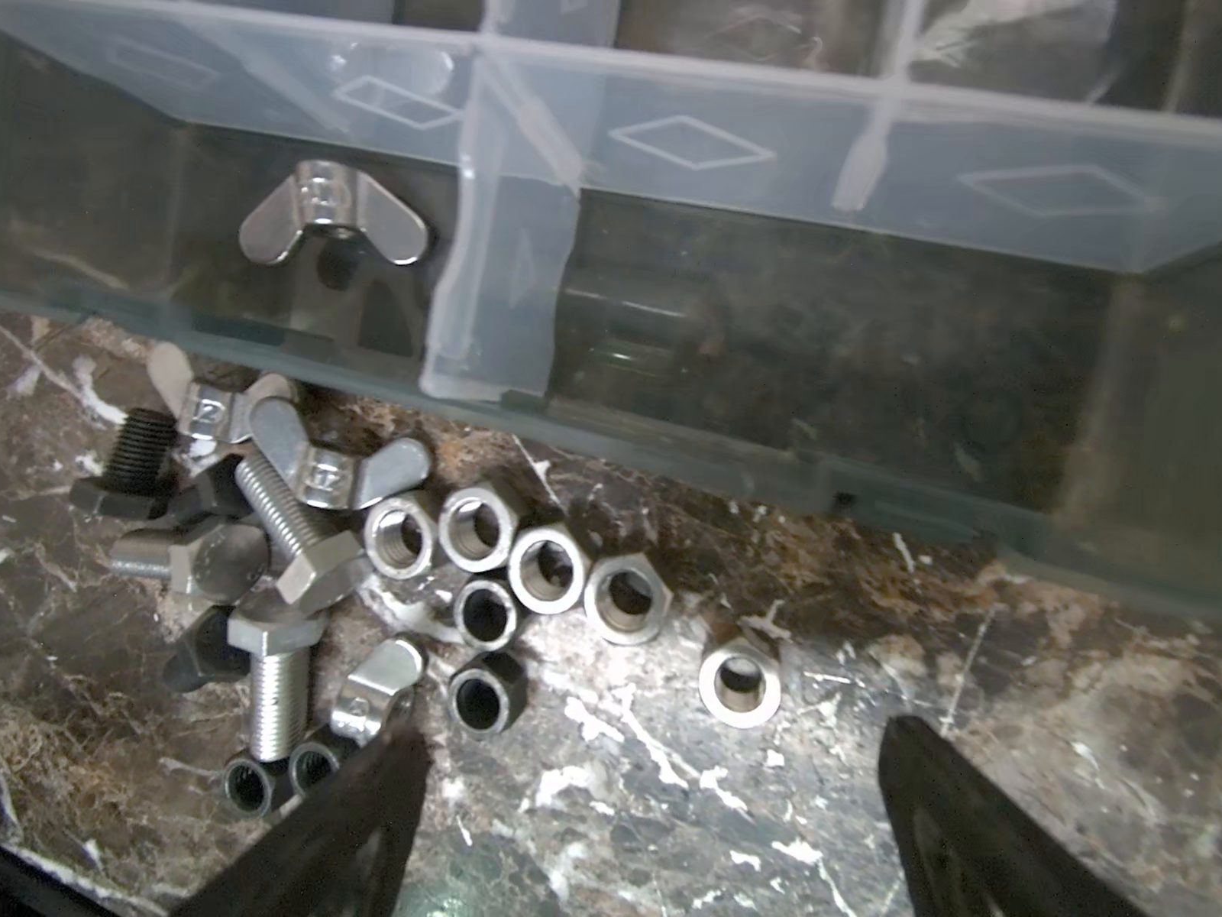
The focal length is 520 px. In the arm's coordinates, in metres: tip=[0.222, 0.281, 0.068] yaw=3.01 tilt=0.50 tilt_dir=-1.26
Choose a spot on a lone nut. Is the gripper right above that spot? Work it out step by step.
Lone nut: pixel (740, 682)
Going straight down, the gripper lands at: (695, 633)
Error right in the image: about 0.013 m
Error up in the image: about -0.012 m
Image right, in the arm's axes = (cos(yaw), sin(yaw)) = (cos(3.01), sin(3.01)) = (-0.991, 0.131)
Image up, in the arm's axes = (-sin(yaw), cos(yaw)) = (-0.131, -0.991)
Move = error right * image right + error up * image up = 0.013 * (-0.991, 0.131) + (-0.012) * (-0.131, -0.991) = (-0.011, 0.014) m
New position = tip + move = (0.222, 0.281) + (-0.011, 0.014) = (0.211, 0.295) m
Length of the move = sqrt((-0.011)^2 + 0.014^2) = 0.018 m
Lined up (within 0.02 m)? 0.018 < 0.02, so yes
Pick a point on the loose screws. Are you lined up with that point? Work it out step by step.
Loose screws: pixel (295, 516)
Going straight down, the gripper lands at: (695, 633)
Error right in the image: about -0.123 m
Error up in the image: about 0.031 m
Image right, in the arm's axes = (cos(yaw), sin(yaw)) = (cos(3.01), sin(3.01)) = (-0.991, 0.131)
Image up, in the arm's axes = (-sin(yaw), cos(yaw)) = (-0.131, -0.991)
Move = error right * image right + error up * image up = -0.123 * (-0.991, 0.131) + 0.031 * (-0.131, -0.991) = (0.118, -0.047) m
New position = tip + move = (0.222, 0.281) + (0.118, -0.047) = (0.340, 0.234) m
Length of the move = sqrt(0.118^2 + (-0.047)^2) = 0.127 m
Lined up (within 0.02 m)? 0.127 >= 0.02, so no
